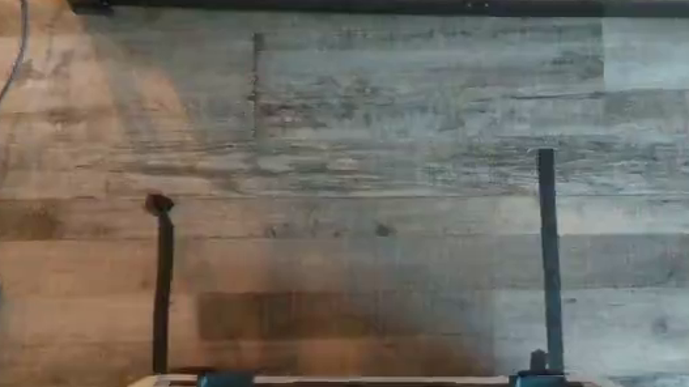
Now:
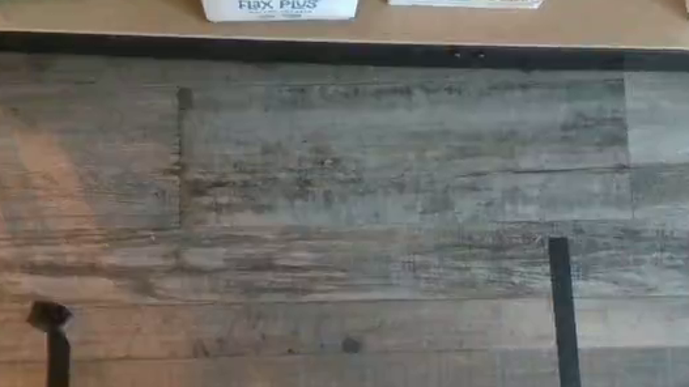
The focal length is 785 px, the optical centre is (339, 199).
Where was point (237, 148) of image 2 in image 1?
[298, 80]
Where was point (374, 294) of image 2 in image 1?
[402, 192]
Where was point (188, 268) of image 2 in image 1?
[262, 171]
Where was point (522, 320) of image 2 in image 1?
[515, 213]
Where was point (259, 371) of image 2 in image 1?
[315, 248]
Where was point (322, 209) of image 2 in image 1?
[363, 127]
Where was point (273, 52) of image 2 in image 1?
[326, 5]
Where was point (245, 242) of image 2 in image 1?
[304, 151]
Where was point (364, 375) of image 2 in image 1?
[394, 252]
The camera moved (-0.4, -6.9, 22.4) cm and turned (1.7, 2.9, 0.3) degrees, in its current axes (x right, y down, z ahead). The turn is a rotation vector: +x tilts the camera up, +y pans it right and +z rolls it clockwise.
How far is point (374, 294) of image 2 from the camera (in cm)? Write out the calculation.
Same point in image 1: (402, 192)
Lens distortion: small
Without the rotation = (402, 192) rotated by (-1.7, -2.9, -0.3) degrees = (362, 215)
Parallax in y = 215 − 294 = -79 px
Pixels from centre = 215 − 199 = 16 px
Depth = (focal length × move down − pixels from centre × move ahead) ÷ parallax = (785 × (-6.9) − 16 × 22.4) ÷ (-79) = (-5416.5 − 358.4) ÷ (-79) = -5774.9 ÷ (-79) = 73.1 cm
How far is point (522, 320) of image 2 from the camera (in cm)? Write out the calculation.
Same point in image 1: (515, 213)
Lens distortion: small
Without the rotation = (515, 213) rotated by (-1.7, -2.9, -0.3) degrees = (474, 235)
Parallax in y = 235 − 320 = -85 px
Pixels from centre = 235 − 199 = 36 px
Depth = (focal length × move down − pixels from centre × move ahead) ÷ parallax = (785 × (-6.9) − 36 × 22.4) ÷ (-85) = (-5416.5 − 806.4) ÷ (-85) = -6222.9 ÷ (-85) = 73.2 cm
